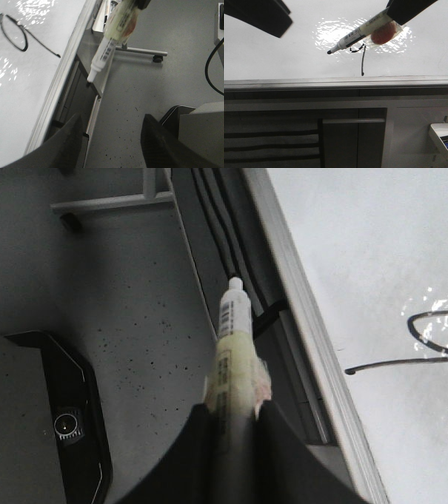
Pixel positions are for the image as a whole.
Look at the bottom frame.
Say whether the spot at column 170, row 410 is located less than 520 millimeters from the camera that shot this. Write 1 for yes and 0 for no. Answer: 0
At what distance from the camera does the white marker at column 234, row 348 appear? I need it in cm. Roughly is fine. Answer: 13 centimeters
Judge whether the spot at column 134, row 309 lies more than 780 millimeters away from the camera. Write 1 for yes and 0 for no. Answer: 1
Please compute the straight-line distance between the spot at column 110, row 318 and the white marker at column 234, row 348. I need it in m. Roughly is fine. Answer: 1.00 meters
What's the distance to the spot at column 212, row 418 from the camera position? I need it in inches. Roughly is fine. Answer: 4 inches
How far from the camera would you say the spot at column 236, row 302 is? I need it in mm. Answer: 158 millimeters
